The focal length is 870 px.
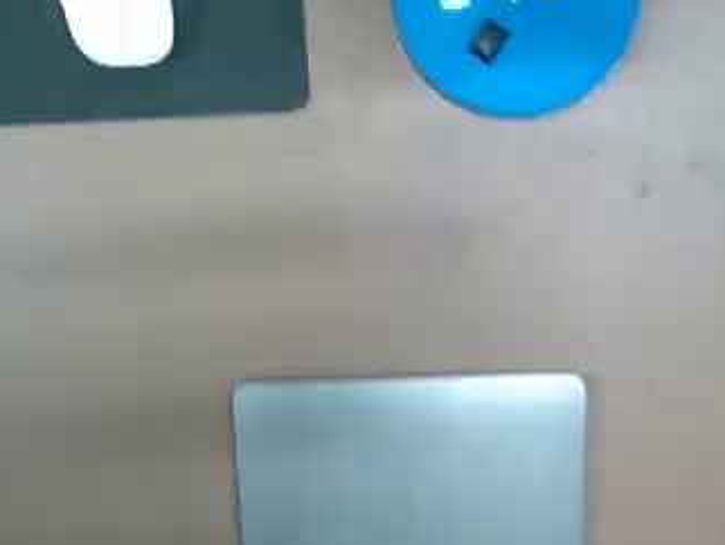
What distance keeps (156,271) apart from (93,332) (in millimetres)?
53

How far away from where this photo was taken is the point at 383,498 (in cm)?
53.1

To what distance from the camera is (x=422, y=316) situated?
0.521m

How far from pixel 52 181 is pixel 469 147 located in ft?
0.783

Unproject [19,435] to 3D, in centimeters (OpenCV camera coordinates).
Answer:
(-20.6, 10.0, 54.5)

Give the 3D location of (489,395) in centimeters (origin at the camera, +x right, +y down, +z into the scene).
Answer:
(7.7, 7.4, 51.9)

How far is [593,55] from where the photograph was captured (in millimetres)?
488

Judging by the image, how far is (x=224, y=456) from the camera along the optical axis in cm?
53.8

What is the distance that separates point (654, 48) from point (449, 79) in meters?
0.119

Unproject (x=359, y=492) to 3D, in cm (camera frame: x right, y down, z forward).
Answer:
(-0.2, 13.6, 53.2)

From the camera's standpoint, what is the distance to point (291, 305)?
0.525 metres

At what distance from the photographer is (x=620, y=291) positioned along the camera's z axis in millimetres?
511

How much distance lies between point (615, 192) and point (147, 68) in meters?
0.275

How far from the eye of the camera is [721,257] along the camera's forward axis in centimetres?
50.5

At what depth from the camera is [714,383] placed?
1.685 ft

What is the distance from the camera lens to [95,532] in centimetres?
54.9

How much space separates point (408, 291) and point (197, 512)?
0.624ft

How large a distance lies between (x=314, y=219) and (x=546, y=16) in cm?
17.4
